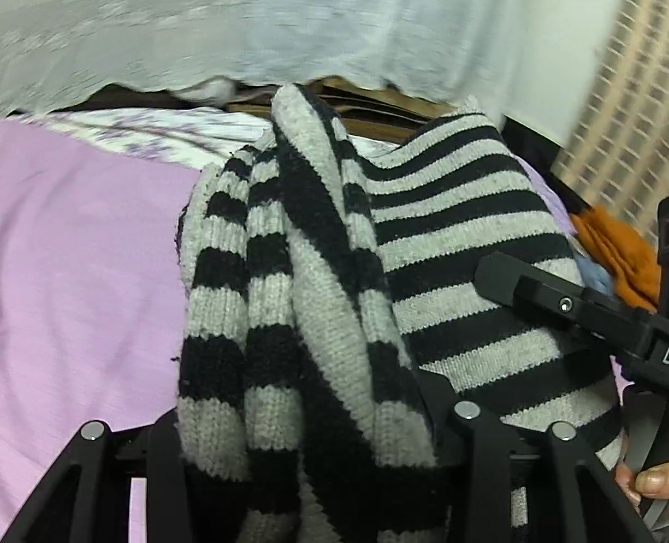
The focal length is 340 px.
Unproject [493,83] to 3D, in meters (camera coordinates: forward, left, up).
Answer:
(0.725, -0.430, 0.501)

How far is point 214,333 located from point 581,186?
91.6cm

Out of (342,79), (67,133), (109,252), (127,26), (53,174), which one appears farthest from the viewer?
(342,79)

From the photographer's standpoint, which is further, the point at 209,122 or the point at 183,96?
the point at 183,96

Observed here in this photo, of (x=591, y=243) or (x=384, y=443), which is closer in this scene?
(x=384, y=443)

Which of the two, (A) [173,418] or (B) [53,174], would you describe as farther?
(B) [53,174]

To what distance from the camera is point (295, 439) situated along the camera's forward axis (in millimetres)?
67

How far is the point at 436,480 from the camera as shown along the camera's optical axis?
0.06 m

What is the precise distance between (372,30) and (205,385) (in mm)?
678

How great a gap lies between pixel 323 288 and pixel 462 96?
84.6 cm

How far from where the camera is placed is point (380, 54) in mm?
555

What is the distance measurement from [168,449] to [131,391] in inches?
4.95

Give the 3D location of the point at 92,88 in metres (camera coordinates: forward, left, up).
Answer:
(0.449, 0.464, 0.350)

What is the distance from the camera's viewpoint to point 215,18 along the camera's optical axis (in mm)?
457

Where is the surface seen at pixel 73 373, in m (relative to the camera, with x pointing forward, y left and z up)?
(0.148, 0.153, -0.061)

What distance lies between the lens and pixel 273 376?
0.232 feet

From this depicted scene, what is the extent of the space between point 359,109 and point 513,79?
484mm

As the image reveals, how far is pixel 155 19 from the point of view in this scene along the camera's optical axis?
420mm

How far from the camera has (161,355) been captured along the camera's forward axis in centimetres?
18.2

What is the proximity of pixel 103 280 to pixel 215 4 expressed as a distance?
544 mm

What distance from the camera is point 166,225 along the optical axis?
0.925 feet

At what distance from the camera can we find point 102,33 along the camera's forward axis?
15.30 inches

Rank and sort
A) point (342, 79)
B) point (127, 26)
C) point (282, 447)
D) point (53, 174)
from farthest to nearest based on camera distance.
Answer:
point (342, 79)
point (127, 26)
point (53, 174)
point (282, 447)
